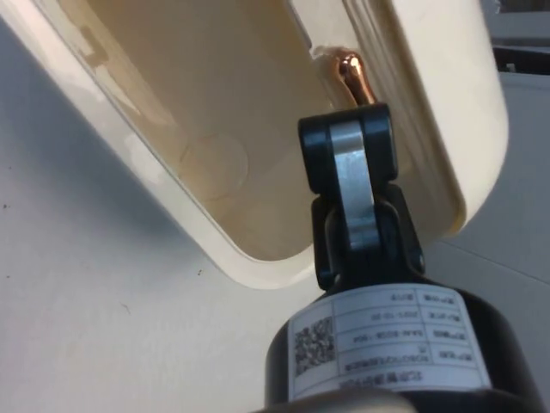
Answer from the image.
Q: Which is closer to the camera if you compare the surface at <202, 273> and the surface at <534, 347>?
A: the surface at <202, 273>
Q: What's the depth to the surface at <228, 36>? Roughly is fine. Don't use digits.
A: eighteen inches
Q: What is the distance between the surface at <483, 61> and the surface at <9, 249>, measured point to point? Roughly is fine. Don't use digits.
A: fifteen inches
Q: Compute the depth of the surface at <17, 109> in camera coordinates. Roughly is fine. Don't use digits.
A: sixteen inches
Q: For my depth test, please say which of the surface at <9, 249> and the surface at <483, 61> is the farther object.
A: the surface at <9, 249>
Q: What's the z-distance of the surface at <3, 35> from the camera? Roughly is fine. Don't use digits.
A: fifteen inches
